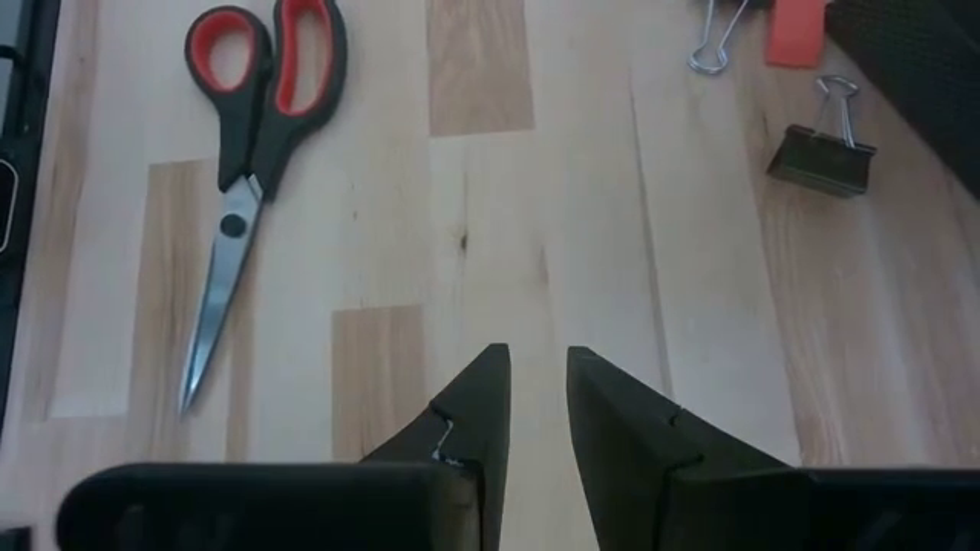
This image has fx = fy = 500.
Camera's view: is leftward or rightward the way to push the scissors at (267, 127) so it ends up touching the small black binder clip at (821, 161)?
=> rightward
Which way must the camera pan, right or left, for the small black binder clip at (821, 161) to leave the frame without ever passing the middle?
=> left
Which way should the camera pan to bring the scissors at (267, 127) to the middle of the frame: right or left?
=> left
